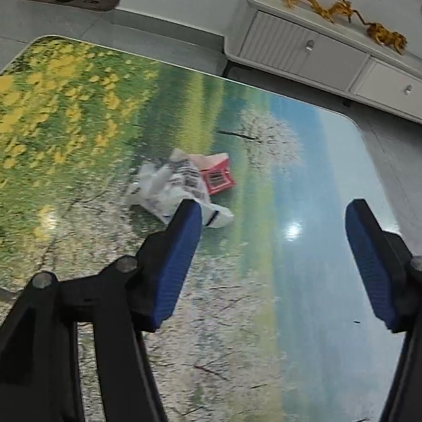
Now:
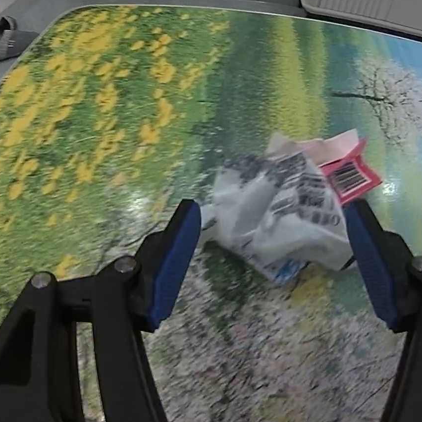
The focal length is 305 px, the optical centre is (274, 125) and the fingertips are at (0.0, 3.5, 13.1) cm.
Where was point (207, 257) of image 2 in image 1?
[131, 213]
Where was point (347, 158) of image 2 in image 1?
[217, 168]
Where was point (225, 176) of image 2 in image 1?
[146, 165]
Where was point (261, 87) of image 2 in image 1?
[173, 121]
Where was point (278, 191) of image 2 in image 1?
[173, 174]
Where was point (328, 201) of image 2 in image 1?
[199, 185]
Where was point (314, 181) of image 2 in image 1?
[192, 173]
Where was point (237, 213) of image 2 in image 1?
[150, 185]
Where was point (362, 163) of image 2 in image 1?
[227, 172]
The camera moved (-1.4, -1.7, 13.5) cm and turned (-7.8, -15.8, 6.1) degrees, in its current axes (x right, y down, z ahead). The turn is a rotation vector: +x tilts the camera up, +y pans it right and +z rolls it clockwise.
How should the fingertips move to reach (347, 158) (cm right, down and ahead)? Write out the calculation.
In image 1: (217, 168)
Lens distortion: too large to triangulate
Depth ≈ 17.2 cm
Right of the camera = (x - centre x) × depth / focal length = (347 - 274) × 17.2 / 305 = 4.1 cm
Down from the camera = (y - centre y) × depth / focal length = (158 - 125) × 17.2 / 305 = 1.9 cm
Offset = (right, down, depth) - fingertips = (4.1, 1.9, 17.2) - (0.0, 3.5, 13.1) = (4.1, -1.6, 4.1) cm
Between the fingers? no
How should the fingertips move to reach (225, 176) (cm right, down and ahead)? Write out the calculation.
In image 1: (146, 165)
Lens distortion: too large to triangulate
Depth ≈ 14.4 cm
Right of the camera = (x - centre x) × depth / focal length = (225 - 274) × 14.4 / 305 = -2.3 cm
Down from the camera = (y - centre y) × depth / focal length = (176 - 125) × 14.4 / 305 = 2.4 cm
Offset = (right, down, depth) - fingertips = (-2.3, 2.4, 14.4) - (0.0, 3.5, 13.1) = (-2.3, -1.1, 1.3) cm
Between the fingers? no
